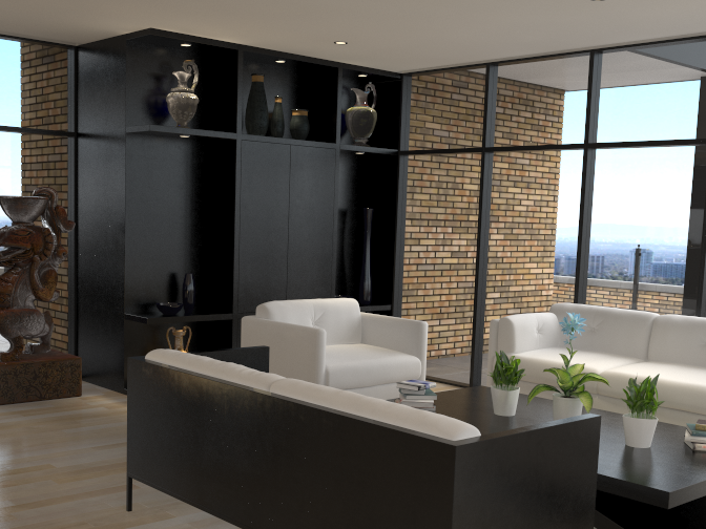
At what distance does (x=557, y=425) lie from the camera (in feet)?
10.5

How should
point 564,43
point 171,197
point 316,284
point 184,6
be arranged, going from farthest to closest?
1. point 316,284
2. point 171,197
3. point 564,43
4. point 184,6

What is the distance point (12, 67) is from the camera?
731 cm

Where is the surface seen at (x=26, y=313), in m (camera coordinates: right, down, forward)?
(-2.40, 0.36, 6.77)

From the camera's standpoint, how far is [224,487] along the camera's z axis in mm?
3755

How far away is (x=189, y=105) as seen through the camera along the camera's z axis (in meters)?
7.09

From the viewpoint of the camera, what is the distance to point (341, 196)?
28.1 ft

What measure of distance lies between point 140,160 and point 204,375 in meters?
3.61

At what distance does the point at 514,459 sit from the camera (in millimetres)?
3045

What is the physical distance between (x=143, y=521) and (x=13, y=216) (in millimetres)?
3389

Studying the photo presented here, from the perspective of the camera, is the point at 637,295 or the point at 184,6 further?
the point at 637,295

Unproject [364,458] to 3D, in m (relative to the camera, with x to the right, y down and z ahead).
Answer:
(0.04, 0.66, 3.14)

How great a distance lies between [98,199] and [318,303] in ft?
7.08

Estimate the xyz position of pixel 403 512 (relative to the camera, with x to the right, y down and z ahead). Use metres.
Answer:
(0.17, 0.82, 3.00)

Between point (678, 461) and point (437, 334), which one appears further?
point (437, 334)

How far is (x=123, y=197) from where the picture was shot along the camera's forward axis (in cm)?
709

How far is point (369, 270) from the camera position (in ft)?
28.1

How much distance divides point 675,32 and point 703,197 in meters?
1.13

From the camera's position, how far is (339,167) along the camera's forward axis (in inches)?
336

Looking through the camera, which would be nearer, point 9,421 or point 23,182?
point 9,421

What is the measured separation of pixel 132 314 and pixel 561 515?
179 inches

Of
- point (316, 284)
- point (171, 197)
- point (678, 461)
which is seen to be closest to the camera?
point (678, 461)

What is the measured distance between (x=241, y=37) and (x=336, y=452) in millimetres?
4515
